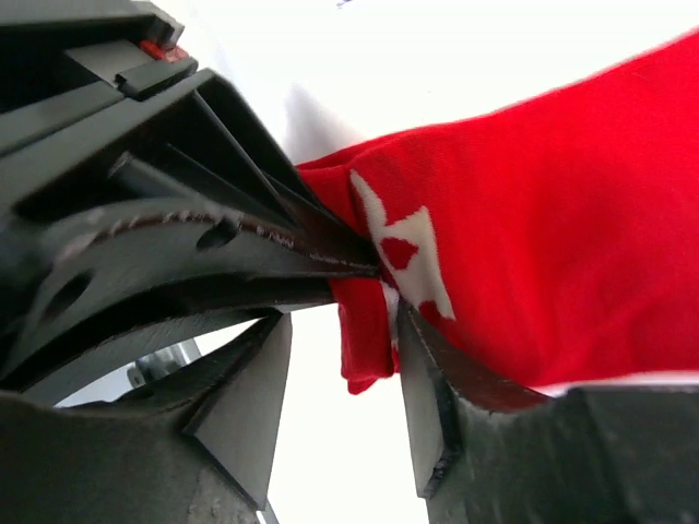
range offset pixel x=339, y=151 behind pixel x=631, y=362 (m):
0.05
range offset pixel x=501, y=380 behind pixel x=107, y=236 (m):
0.03
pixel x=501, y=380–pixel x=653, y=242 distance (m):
0.05
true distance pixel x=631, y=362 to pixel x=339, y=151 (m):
0.11
